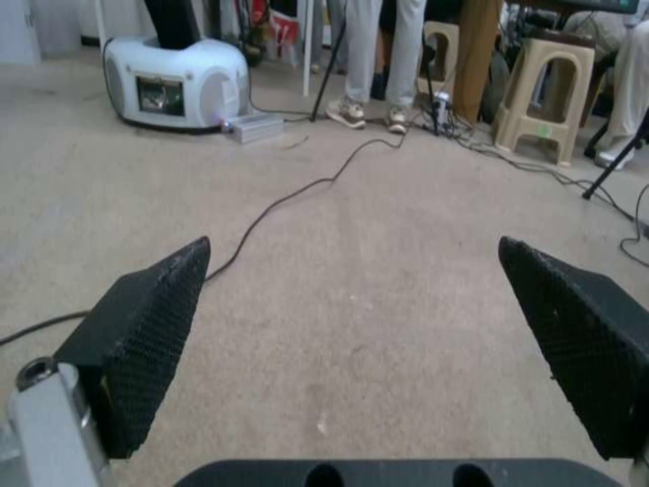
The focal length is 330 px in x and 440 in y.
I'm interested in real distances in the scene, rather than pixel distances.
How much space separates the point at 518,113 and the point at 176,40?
1575 millimetres

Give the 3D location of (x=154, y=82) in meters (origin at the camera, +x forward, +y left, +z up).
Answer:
(1.189, 0.630, 0.432)

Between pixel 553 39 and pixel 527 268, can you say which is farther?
pixel 553 39

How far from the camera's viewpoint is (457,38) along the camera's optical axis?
6.565ft

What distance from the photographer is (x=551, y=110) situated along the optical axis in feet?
5.420

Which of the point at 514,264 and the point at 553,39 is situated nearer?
the point at 514,264

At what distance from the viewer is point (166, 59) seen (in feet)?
3.864

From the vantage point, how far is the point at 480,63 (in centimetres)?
195.7

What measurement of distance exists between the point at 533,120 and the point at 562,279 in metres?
1.857

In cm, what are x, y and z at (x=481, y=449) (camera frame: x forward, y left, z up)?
(50.3, -23.2, -23.7)

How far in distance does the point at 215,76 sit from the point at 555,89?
5.177 feet

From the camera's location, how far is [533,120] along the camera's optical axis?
5.325 ft

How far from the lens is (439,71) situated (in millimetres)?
2088

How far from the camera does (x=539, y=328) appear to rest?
10.0cm

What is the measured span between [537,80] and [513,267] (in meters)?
1.847

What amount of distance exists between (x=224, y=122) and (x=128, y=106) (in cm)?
34.1

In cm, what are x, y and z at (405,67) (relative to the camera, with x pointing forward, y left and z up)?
(161.3, -37.4, 63.9)

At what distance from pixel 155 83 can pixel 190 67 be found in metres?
0.135

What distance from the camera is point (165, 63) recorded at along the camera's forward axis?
3.856ft

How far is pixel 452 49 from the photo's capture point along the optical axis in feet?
6.654
